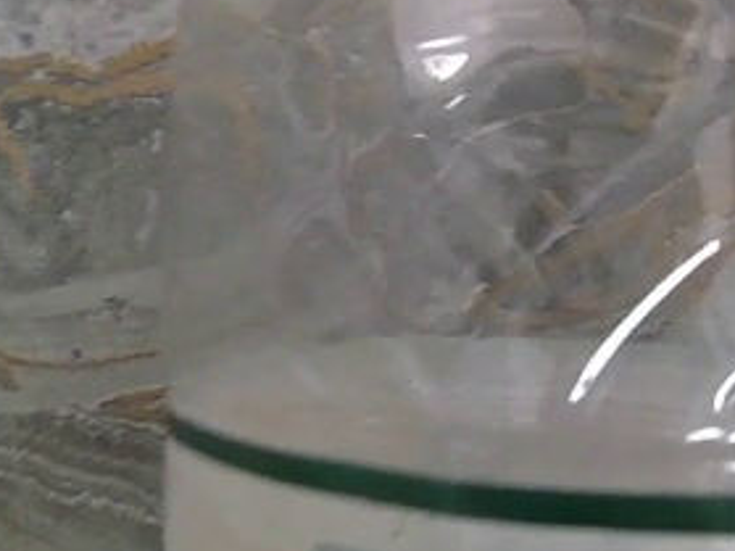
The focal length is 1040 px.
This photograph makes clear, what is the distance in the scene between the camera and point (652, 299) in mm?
117

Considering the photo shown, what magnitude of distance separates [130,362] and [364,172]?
0.03m

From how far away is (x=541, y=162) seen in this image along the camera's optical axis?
0.12 metres

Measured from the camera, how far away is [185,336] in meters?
0.12

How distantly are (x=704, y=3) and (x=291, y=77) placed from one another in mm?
48

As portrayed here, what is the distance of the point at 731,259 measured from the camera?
11.5 cm

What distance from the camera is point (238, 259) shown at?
0.383 feet

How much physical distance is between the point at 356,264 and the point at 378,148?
0.01 m

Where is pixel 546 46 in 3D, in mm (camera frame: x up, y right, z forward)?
(26, 20, 115)

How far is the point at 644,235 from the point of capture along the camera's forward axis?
117 millimetres

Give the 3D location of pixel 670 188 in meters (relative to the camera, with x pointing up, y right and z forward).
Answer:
(0.010, 0.035, 0.116)

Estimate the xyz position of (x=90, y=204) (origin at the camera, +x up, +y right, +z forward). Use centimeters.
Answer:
(0.8, -3.0, 11.6)

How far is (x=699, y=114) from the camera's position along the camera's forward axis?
116mm

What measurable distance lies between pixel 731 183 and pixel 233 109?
57mm

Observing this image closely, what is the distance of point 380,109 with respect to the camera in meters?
0.12

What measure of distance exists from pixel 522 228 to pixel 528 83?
0.02m

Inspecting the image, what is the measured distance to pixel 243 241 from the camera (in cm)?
11.7

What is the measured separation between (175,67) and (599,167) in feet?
0.16
